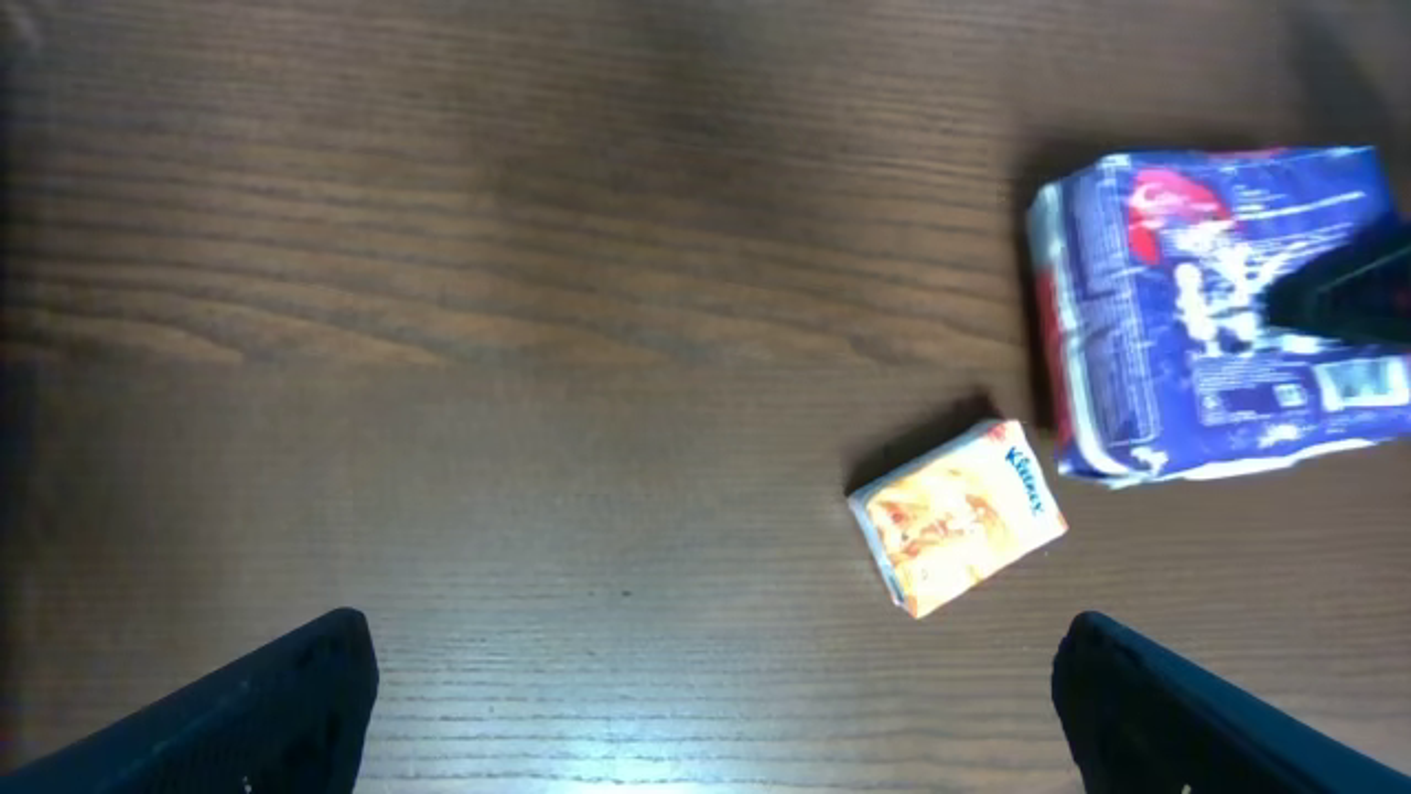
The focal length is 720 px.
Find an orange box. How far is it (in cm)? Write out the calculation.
Pixel: (960, 514)
Edge pixels: (874, 562), (1040, 471)
Apparent size = √((1040 − 874)² + (562 − 471)²) = 189 px
True size ≈ 7.6 cm
Depth = focal length × true size / apparent size = 720 × 7.6 / 189 = 29.0 cm
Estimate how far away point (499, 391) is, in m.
0.287
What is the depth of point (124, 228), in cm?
27.1
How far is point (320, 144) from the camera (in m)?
0.284
